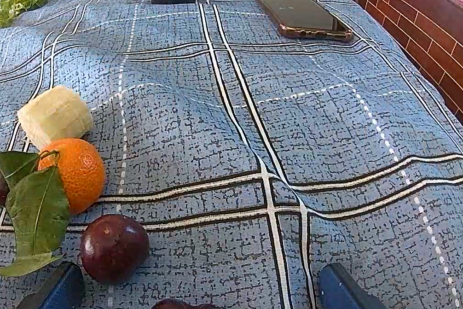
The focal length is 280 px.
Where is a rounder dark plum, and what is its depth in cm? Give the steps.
Pixel: (114, 247)
Endpoints: (88, 225), (136, 269)
Size in pixels = sqrt((136 - 88)^2 + (269 - 225)^2) = 65 px
Actual size ≈ 2.4 cm
Distance = focal length * actual size / size in pixels = 280 * 2.4 / 65 = 10.3 cm
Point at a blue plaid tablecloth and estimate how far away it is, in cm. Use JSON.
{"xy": [344, 142], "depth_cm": 14.4}
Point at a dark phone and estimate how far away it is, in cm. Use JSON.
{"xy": [302, 15], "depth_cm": 24.4}
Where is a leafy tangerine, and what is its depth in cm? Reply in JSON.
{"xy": [77, 174], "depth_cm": 11.2}
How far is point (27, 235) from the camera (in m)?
0.101
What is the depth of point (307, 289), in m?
0.099
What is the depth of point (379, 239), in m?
0.110
